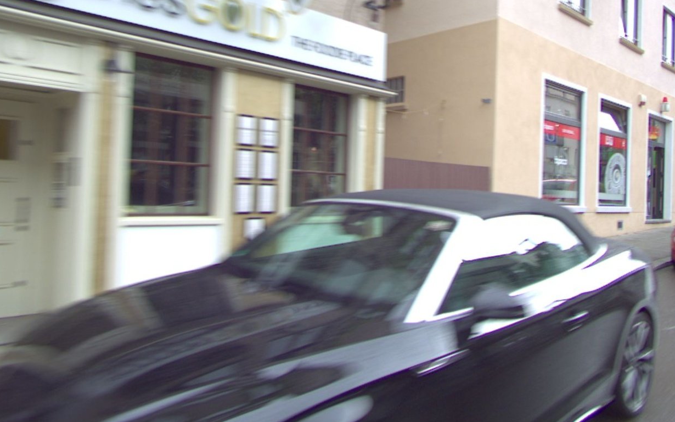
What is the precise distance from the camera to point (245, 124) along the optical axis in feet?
19.1

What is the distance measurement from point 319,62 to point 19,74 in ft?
11.0

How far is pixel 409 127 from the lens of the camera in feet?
35.5

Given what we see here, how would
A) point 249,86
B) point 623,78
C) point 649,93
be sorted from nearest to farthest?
point 249,86 → point 623,78 → point 649,93

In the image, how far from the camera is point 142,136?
39.4 feet

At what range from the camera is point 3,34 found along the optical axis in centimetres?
412

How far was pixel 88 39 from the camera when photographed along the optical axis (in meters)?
4.59

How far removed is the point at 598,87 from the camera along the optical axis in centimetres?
1243

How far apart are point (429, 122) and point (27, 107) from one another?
7248mm

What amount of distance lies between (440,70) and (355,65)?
12.6 feet

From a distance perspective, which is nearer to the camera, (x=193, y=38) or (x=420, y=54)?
(x=193, y=38)

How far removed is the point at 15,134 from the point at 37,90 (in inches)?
18.0

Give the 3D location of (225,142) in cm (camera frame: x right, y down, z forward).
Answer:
(-118, -69, 563)

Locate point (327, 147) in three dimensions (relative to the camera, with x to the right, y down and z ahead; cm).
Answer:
(-13, -78, 689)

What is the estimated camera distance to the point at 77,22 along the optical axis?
14.4 ft

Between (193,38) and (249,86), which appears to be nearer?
(193,38)

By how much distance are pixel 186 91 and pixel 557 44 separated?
822 cm

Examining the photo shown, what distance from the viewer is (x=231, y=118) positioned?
5.67 meters

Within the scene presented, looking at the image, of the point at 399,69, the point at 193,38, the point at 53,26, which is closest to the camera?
the point at 53,26

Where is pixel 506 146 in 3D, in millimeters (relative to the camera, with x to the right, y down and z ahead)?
(2953, -1093, 9746)

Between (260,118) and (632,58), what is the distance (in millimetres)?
11603

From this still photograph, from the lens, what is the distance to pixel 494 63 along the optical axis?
9472 mm

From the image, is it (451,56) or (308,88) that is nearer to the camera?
(308,88)
